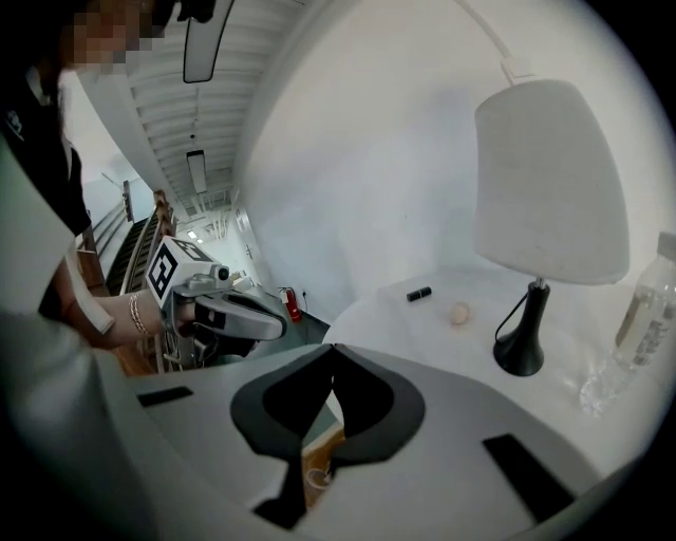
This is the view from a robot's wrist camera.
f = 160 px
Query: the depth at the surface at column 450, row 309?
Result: Approximately 36 cm
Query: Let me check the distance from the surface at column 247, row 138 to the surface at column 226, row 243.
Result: Approximately 365 cm
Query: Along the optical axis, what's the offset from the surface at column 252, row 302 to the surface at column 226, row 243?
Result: Approximately 402 cm
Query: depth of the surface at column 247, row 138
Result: Approximately 146 cm
